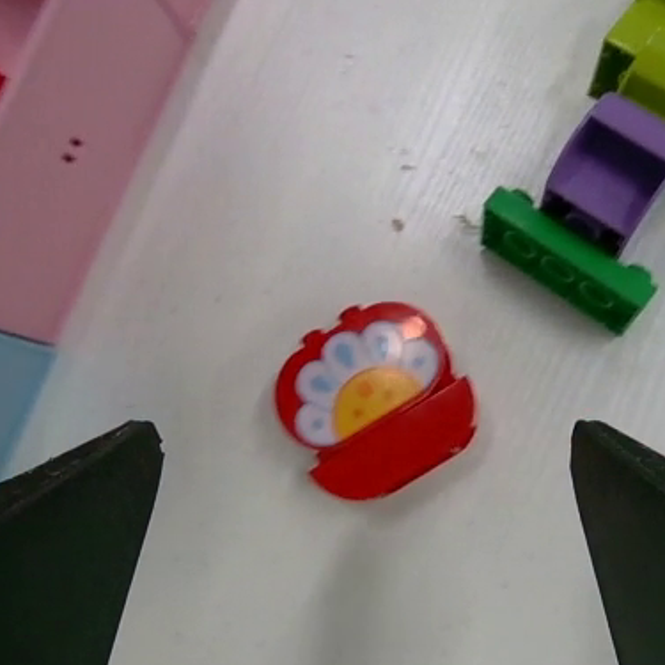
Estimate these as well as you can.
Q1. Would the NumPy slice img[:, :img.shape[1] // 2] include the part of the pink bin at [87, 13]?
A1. Yes

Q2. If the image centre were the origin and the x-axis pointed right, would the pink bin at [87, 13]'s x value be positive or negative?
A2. Negative

